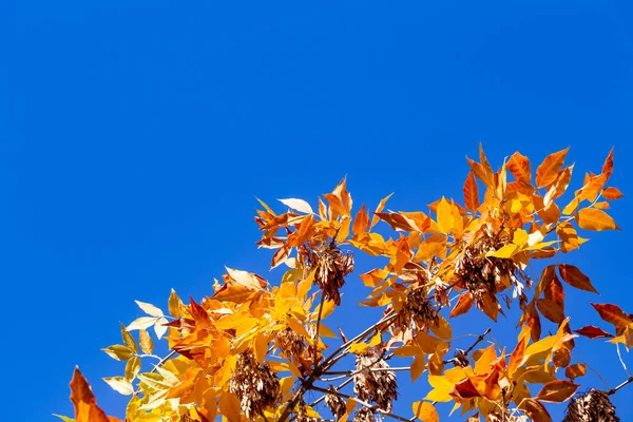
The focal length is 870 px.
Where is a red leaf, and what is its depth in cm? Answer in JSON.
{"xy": [575, 277], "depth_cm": 148.0}
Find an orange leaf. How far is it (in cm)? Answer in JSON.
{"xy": [557, 391], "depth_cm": 128.8}
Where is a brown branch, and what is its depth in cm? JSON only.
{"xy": [317, 329], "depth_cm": 153.9}
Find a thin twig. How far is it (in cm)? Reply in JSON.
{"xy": [356, 371], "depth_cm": 156.4}
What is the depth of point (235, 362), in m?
1.48
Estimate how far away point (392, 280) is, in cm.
147.4
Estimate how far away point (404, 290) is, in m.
1.47
